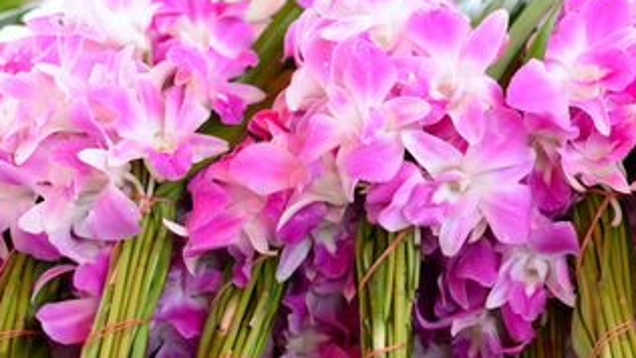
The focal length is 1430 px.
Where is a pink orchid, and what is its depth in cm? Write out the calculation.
Position in the image: (478, 184)
Edge pixels: (482, 234), (490, 115)
Size in the image = sqrt((490 - 482)^2 + (234 - 115)^2) = 119 px
True size ≈ 5.8 cm
Distance from the camera = focal length * true size / size in the image = 1430 * 5.8 / 119 = 69.7 cm
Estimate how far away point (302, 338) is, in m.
0.76
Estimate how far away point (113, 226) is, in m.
0.72
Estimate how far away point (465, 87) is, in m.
0.71
